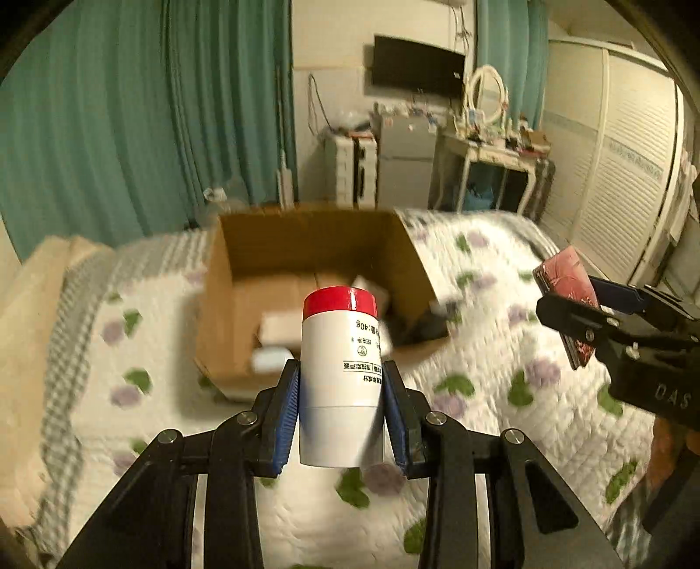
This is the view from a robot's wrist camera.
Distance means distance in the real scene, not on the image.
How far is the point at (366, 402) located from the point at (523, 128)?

8.4 ft

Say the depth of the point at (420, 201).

5.6 ft

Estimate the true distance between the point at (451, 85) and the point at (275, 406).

7.2 ft

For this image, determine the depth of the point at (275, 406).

0.3 ft

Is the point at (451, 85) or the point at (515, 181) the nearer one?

The point at (451, 85)

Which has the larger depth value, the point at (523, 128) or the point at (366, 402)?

The point at (523, 128)

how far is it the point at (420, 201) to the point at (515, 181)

3.2 ft

